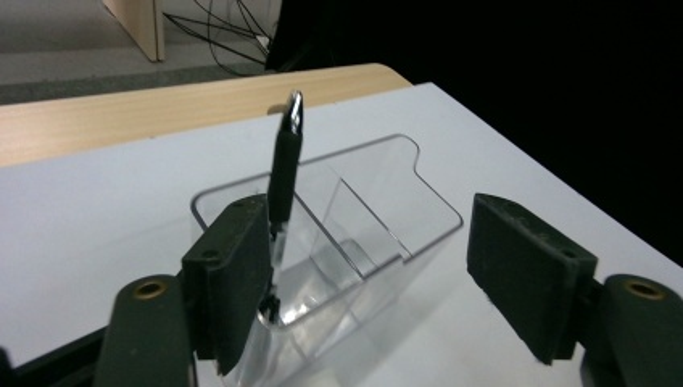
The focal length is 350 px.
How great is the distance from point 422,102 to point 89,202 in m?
0.391

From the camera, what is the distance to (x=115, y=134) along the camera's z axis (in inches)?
11.97

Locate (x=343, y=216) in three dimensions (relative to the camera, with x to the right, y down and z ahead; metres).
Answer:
(0.001, 0.013, 0.198)

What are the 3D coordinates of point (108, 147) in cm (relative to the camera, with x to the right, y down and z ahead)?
(-17.7, -3.5, 26.4)

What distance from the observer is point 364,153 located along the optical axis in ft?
0.622

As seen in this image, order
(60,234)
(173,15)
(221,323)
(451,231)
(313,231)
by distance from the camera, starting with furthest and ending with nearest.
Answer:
(173,15), (60,234), (451,231), (313,231), (221,323)

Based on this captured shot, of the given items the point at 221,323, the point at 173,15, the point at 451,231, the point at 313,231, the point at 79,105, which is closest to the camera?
the point at 221,323

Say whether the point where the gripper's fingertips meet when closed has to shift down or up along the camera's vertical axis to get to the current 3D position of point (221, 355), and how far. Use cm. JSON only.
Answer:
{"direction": "down", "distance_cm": 2.6}

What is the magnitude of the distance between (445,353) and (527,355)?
0.067m

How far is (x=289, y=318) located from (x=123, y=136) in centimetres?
22.5

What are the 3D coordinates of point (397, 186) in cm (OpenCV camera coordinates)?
(3.4, -0.5, 21.3)

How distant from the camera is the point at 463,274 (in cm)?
28.2

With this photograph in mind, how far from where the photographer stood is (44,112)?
0.975ft

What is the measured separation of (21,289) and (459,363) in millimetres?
257

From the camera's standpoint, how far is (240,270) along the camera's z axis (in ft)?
0.252

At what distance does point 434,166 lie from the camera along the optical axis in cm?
37.6

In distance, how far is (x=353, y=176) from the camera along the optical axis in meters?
0.197

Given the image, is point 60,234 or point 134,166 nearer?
point 60,234

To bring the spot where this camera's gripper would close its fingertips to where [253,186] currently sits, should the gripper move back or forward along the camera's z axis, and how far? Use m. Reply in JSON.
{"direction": "forward", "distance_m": 0.031}

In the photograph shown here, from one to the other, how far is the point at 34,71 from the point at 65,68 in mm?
93

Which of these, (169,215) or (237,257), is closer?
(237,257)

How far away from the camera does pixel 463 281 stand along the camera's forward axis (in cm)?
27.7

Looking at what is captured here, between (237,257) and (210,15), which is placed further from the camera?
(210,15)

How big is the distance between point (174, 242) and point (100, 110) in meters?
0.180

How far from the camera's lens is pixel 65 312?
0.595ft

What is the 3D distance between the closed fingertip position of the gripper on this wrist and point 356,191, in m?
0.097

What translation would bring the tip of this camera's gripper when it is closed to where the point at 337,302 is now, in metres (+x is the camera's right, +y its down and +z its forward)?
(-0.011, 0.031, 0.010)
